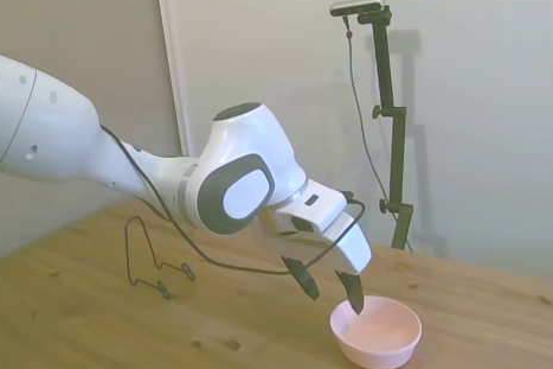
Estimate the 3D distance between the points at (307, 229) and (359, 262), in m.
0.077
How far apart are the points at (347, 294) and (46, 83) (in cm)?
49.4
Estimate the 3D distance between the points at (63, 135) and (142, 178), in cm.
19.4
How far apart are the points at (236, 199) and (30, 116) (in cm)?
24.8
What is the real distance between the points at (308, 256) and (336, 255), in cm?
6.2
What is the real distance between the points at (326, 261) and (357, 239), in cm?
6.5
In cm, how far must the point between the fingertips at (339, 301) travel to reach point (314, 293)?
4.2
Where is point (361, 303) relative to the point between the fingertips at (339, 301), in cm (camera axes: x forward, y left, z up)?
-4.6, -1.9, 1.4
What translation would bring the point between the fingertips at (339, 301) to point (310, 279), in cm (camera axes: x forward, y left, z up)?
2.4, 3.8, 2.8
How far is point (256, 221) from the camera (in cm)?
71.4
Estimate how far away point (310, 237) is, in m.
0.635
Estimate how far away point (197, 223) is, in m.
0.568
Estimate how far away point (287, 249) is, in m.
0.696
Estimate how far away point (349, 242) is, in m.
0.587
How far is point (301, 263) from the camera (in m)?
0.727
